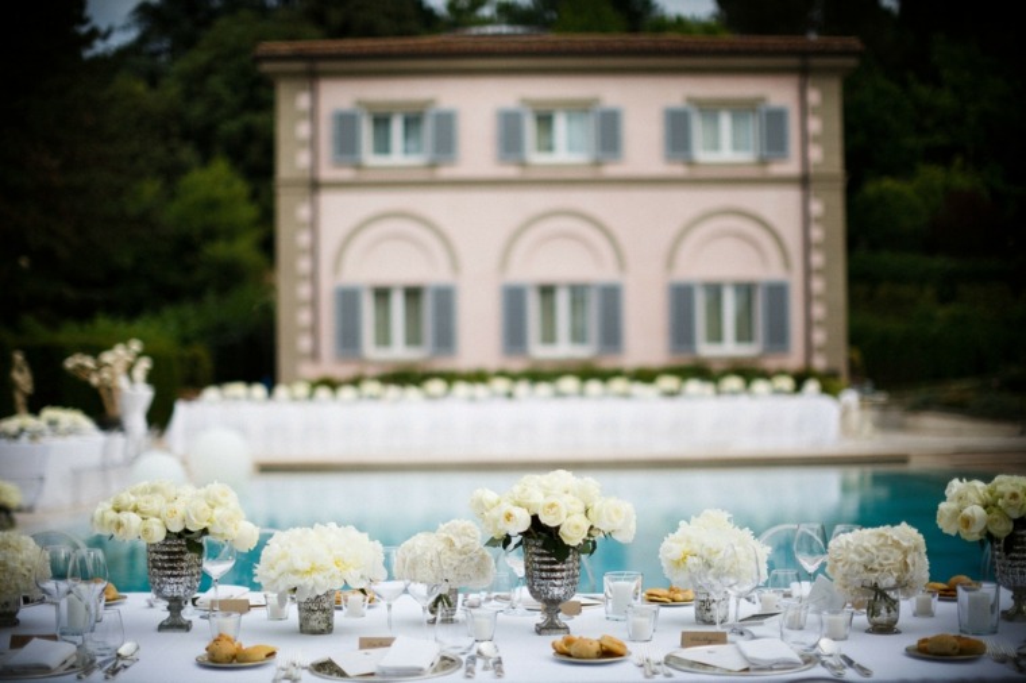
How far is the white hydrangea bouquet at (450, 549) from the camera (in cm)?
339.8
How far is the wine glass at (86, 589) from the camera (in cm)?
341.2
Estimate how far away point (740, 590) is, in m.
3.404
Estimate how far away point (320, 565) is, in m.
3.377
